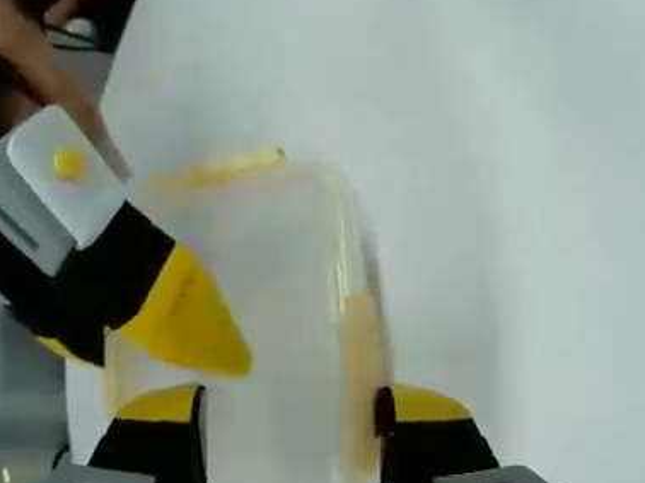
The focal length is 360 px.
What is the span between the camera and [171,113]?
0.263 m

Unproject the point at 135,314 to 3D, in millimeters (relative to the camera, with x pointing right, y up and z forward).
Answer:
(-43, -18, 75)

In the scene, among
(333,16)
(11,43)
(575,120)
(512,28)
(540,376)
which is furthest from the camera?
(333,16)

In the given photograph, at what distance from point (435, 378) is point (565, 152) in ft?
0.488

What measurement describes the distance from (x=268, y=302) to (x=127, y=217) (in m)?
0.139

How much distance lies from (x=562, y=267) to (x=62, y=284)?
8.38 inches

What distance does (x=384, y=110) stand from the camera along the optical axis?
213mm

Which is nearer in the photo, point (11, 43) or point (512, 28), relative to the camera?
point (11, 43)

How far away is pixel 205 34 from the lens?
279mm

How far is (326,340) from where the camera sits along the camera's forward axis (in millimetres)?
189

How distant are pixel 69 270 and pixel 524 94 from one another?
0.245 m

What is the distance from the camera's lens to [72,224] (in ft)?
0.190

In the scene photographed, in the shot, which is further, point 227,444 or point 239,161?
point 239,161

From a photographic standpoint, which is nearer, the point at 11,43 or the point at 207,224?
the point at 11,43

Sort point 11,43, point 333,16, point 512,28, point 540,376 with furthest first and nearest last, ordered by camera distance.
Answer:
point 333,16, point 512,28, point 540,376, point 11,43

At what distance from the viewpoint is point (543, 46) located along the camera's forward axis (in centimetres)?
19.3

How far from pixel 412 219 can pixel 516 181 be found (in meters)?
0.065

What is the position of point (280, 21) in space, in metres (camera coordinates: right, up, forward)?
(-0.031, 0.181, 0.256)

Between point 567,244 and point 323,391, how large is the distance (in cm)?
15.5

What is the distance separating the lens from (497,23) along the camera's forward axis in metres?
0.207

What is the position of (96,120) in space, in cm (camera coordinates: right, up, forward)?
(-6.4, 3.4, 8.4)

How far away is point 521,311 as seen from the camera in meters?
0.166

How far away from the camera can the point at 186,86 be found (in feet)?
0.874
